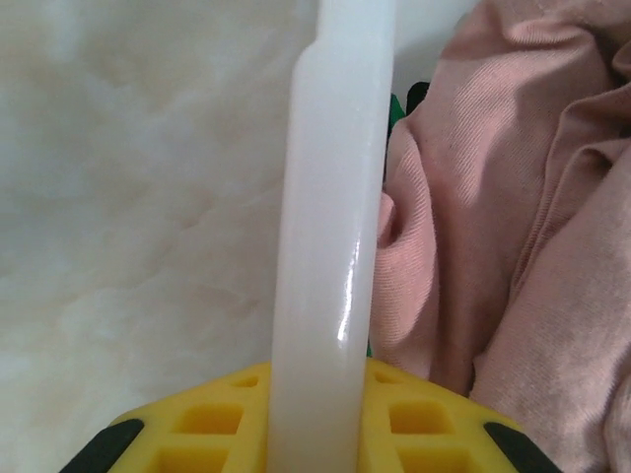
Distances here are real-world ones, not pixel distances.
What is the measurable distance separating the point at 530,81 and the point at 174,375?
17.4 centimetres

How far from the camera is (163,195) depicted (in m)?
0.163

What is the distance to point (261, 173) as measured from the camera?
6.59 inches

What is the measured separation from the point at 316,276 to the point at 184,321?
12.2 cm

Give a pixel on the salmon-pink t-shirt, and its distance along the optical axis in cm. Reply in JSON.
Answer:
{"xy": [513, 227], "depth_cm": 11.5}

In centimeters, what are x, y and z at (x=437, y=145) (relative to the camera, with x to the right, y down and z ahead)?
(3.9, -2.8, 11.6)

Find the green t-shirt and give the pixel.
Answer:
(393,107)

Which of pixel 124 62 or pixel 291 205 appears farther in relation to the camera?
pixel 124 62

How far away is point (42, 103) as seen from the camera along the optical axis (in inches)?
6.09

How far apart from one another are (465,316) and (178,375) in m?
0.122

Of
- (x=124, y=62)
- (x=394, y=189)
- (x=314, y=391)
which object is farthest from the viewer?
(x=124, y=62)

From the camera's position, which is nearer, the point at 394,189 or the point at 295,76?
the point at 295,76

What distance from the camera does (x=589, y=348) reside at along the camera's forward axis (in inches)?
3.53

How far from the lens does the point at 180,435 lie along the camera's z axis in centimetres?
5.9

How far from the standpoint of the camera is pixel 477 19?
0.399 feet

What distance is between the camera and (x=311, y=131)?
0.064m

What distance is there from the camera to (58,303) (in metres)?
0.161

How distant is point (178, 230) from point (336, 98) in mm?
118

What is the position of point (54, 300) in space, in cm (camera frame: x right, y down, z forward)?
(-10.6, 2.5, 16.0)
